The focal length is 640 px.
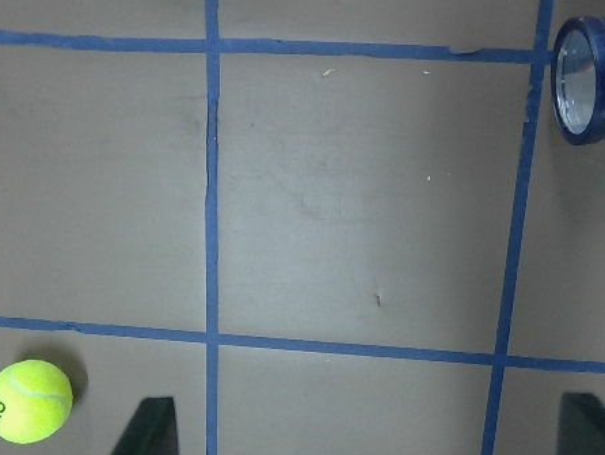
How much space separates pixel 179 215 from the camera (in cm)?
51.6

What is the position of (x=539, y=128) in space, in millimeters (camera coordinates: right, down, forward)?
(175, -73, 467)

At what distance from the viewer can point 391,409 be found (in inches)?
20.98

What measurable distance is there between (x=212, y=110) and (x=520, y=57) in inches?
9.11

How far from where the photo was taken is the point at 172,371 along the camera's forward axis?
0.55m

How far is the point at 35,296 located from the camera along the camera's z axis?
1.799ft

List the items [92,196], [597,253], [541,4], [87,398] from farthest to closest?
[87,398] > [92,196] > [597,253] > [541,4]

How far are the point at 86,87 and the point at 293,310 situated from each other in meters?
0.24

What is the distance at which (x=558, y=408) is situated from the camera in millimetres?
529

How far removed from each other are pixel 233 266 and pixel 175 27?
189 millimetres

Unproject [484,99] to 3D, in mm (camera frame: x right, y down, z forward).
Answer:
(134, -94, 467)

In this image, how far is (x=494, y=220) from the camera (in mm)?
486

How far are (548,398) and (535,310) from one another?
7.9cm

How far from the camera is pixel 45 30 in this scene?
49.4 cm

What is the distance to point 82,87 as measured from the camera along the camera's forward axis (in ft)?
1.64

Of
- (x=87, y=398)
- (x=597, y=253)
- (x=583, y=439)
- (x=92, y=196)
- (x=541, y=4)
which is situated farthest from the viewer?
(x=87, y=398)

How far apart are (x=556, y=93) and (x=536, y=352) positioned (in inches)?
8.21

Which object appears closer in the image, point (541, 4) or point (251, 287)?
point (541, 4)

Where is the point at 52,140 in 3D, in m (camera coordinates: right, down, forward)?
(-0.199, -0.069, 0.514)

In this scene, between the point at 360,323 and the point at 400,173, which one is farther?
the point at 360,323

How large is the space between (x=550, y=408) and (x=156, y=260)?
1.142 feet

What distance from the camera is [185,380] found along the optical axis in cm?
55.0

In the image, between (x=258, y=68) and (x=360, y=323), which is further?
(x=360, y=323)
